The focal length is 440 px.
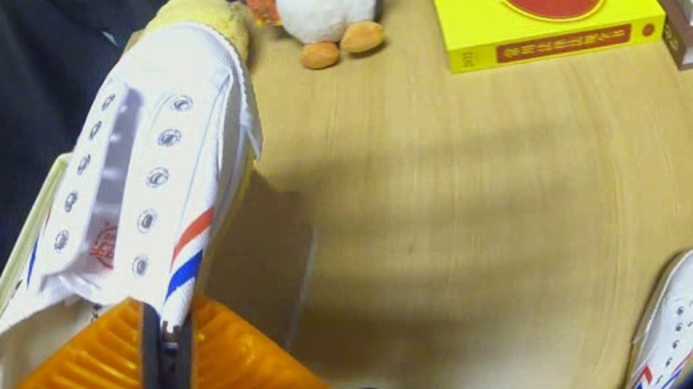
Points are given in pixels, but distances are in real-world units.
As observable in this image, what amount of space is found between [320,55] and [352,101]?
7.9 cm

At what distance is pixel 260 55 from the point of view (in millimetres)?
549

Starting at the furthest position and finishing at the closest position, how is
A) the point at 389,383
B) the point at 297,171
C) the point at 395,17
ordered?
the point at 395,17 > the point at 297,171 > the point at 389,383

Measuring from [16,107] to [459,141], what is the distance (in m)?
0.923

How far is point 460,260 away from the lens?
363mm

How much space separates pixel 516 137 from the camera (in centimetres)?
39.9

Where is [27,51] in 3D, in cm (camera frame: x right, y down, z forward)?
(-68.4, -35.3, 71.7)

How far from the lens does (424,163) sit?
417mm

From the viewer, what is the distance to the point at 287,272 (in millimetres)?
356

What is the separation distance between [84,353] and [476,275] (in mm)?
315

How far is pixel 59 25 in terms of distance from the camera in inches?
30.03

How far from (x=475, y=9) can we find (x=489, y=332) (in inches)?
14.01

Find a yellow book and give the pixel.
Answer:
(545, 0)

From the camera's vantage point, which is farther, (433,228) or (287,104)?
(287,104)

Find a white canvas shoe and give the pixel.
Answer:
(151, 176)

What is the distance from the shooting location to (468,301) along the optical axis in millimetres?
344

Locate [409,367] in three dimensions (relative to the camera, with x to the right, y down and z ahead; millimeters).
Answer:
(65, 157, 329)

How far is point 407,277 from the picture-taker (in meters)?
0.369

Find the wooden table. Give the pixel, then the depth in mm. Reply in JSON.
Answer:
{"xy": [499, 203], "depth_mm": 377}

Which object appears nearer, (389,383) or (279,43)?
(389,383)
